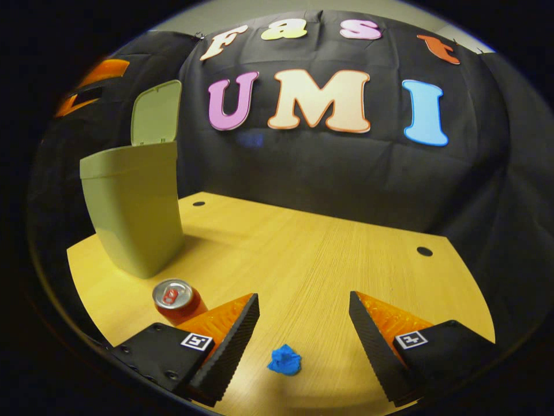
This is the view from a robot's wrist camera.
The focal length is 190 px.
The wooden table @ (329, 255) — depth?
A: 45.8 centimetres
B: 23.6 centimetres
A
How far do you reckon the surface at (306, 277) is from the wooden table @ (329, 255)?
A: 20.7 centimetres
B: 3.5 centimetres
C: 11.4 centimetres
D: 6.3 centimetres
C
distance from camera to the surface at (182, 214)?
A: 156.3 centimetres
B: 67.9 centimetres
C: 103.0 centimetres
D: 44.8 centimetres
B
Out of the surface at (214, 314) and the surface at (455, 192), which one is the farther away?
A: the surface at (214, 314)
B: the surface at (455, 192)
B
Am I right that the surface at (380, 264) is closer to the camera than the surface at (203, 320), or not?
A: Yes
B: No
B
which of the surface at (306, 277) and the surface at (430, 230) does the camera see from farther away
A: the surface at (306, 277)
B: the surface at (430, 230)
B
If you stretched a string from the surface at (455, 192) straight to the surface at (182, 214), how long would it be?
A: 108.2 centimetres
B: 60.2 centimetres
A
